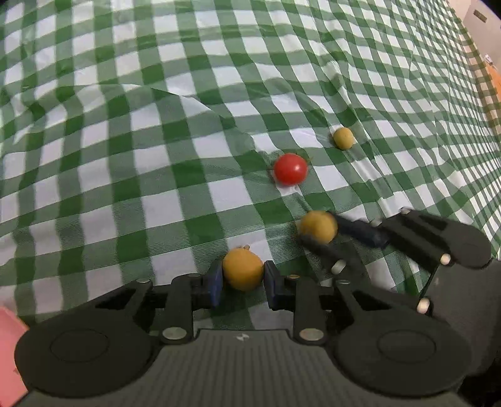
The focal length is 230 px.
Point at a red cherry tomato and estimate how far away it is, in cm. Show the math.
Location: (291, 167)
Edge pixels: (273, 169), (307, 169)
Apparent size = 307 − 273 = 34 px
Actual size ≈ 3.2 cm
Depth = focal length × actual size / apparent size = 230 × 3.2 / 34 = 21.6 cm
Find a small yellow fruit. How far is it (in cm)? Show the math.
Location: (242, 266)
Edge pixels: (227, 253), (258, 285)
Apparent size = √((258 − 227)² + (285 − 253)²) = 45 px
Actual size ≈ 2.8 cm
Depth = focal length × actual size / apparent size = 230 × 2.8 / 45 = 14.3 cm
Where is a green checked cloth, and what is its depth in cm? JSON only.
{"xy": [148, 120], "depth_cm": 22.3}
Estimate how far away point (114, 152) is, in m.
0.20
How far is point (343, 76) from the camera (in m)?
0.30
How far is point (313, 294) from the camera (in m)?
0.08
